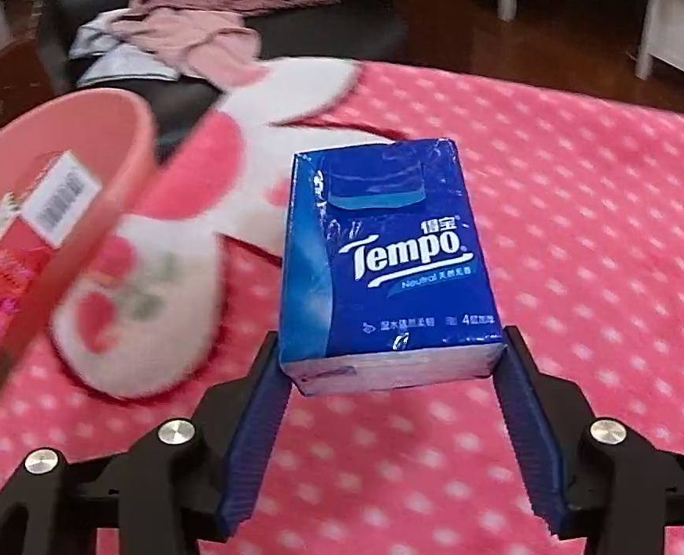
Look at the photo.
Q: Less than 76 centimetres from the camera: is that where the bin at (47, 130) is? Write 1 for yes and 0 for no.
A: 1
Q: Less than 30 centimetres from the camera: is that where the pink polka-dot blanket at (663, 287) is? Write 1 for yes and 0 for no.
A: 1
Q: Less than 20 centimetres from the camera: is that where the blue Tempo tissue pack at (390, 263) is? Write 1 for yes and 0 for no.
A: 1
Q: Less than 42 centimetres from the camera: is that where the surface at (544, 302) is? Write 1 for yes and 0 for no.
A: 1
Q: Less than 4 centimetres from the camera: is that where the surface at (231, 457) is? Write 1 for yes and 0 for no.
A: 0
